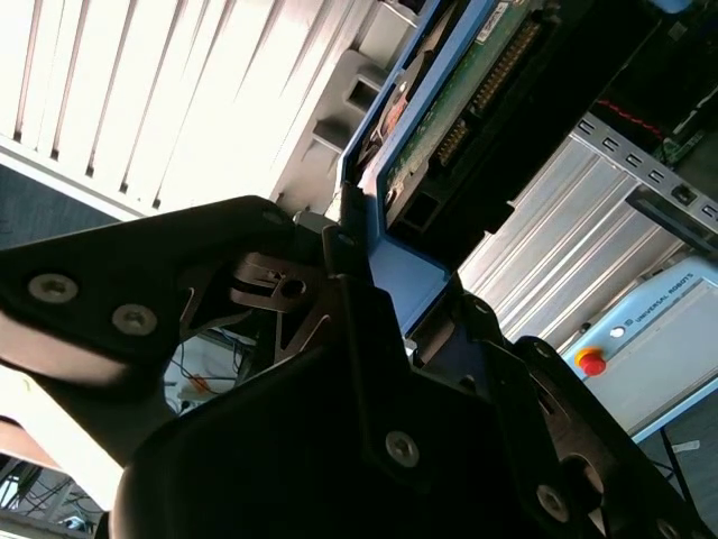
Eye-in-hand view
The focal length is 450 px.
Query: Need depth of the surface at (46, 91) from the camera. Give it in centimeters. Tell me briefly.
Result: In this image, the depth of the surface at (46, 91) is roughly 46 centimeters.
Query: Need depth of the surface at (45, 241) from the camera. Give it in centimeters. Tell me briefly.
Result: In this image, the depth of the surface at (45, 241) is roughly 7 centimeters.
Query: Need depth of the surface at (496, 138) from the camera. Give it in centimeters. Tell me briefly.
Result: In this image, the depth of the surface at (496, 138) is roughly 11 centimeters.
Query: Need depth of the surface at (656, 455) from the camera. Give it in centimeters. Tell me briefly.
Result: In this image, the depth of the surface at (656, 455) is roughly 187 centimeters.
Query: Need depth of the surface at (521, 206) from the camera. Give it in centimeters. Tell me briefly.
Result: In this image, the depth of the surface at (521, 206) is roughly 51 centimeters.
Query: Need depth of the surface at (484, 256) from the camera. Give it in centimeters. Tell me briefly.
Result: In this image, the depth of the surface at (484, 256) is roughly 54 centimeters.
